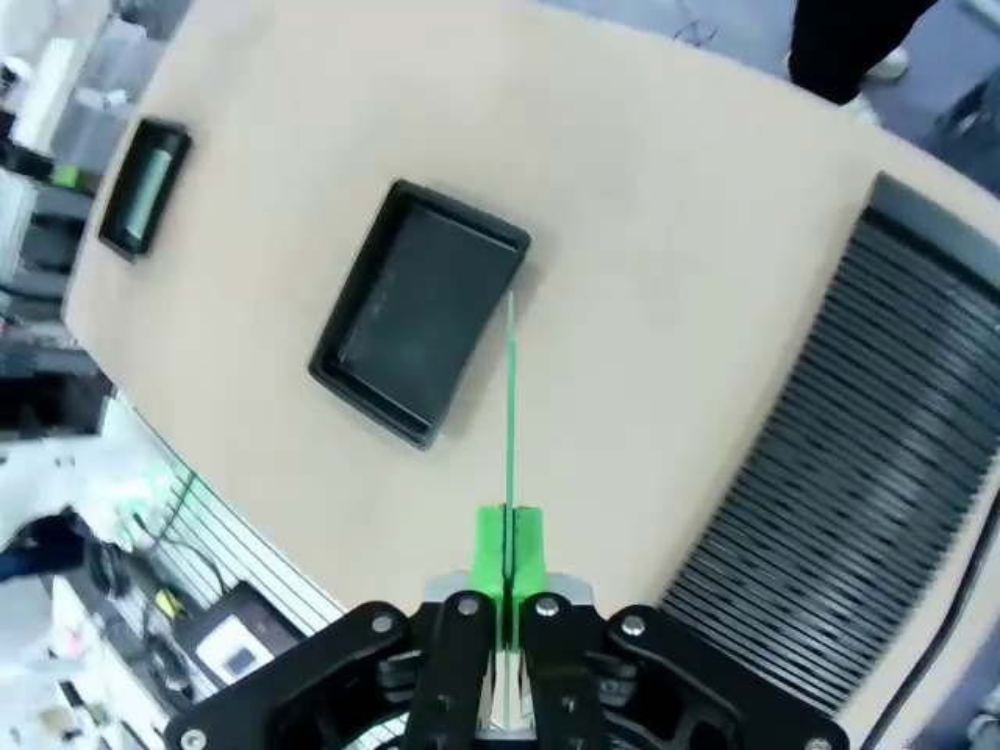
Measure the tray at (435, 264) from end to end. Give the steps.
Actual size ≈ 19.0 cm
Edge pixels: (363, 411), (465, 205)
Apparent size = sqrt((465 - 363)^2 + (411 - 205)^2) = 230 px
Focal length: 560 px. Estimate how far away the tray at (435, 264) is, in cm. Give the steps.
Distance = focal length * actual size / apparent size = 560 * 19.0 / 230 = 46.3 cm
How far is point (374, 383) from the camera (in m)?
0.489
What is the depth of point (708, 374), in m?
0.389
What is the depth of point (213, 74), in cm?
59.4
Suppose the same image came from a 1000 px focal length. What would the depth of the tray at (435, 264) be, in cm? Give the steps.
Distance = focal length * actual size / apparent size = 1000 * 19.0 / 230 = 82.6 cm
